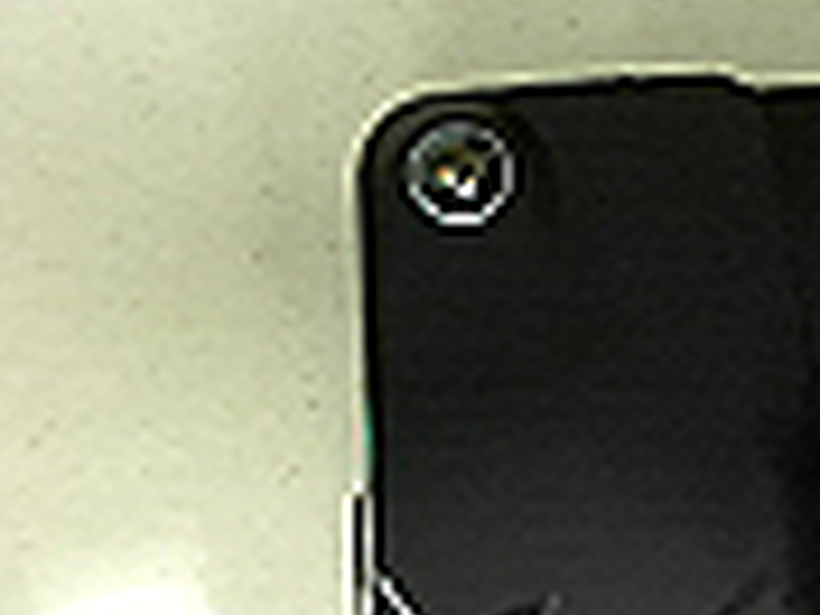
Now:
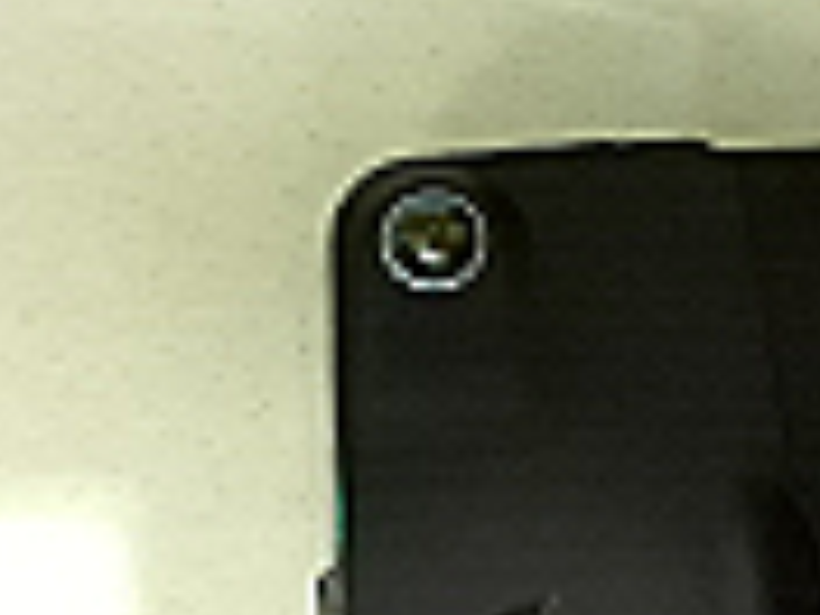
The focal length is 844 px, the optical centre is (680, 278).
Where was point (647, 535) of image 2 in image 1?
[675, 466]
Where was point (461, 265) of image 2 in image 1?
[489, 198]
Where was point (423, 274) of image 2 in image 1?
[452, 209]
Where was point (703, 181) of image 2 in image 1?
[729, 117]
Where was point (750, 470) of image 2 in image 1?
[778, 403]
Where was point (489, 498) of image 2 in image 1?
[518, 428]
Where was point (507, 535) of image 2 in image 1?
[537, 464]
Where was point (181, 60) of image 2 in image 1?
[217, 13]
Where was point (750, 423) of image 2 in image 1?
[778, 357]
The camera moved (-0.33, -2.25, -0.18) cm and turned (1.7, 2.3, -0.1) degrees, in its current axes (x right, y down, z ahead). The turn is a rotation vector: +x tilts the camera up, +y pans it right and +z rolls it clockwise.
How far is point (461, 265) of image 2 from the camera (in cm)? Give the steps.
Match in image 1: (489, 198)
Lens distortion: small
Corrected for the turn = (489, 198) rotated by (-1.7, -2.3, 0.1) degrees = (454, 222)
Parallax in y = 222 - 265 = -43 px
Pixels from centre = 222 - 278 = -56 px
Depth = (focal length · move down - pixels from centre · move ahead) / parallax = (844 · (-2.25) - (-56) · (-0.18)) / (-43) = (-1899 - 10.08) / (-43) = -1909.08 / (-43) = 44.4 cm
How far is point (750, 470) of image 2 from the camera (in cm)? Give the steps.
Match in image 1: (778, 403)
Lens distortion: small
Corrected for the turn = (778, 403) rotated by (-1.7, -2.3, 0.1) degrees = (744, 428)
Parallax in y = 428 - 470 = -42 px
Pixels from centre = 428 - 278 = 150 px
Depth = (focal length · move down - pixels from centre · move ahead) / parallax = (844 · (-2.25) - 150 · (-0.18)) / (-42) = (-1899 - (-27)) / (-42) = -1872 / (-42) = 44.6 cm
